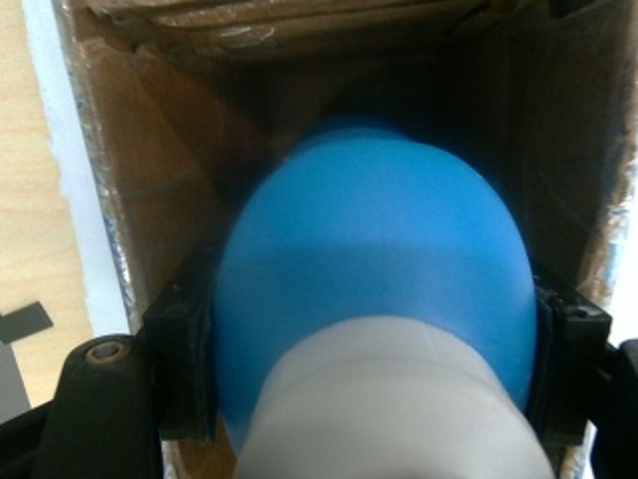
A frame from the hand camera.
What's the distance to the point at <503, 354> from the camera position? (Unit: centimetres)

7.1

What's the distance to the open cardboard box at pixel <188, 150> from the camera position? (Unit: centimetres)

12.5

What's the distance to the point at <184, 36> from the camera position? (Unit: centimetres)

11.8

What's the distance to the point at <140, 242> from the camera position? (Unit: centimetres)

9.7

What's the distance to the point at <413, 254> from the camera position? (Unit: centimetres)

6.9

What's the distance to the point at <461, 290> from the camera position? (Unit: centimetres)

6.9

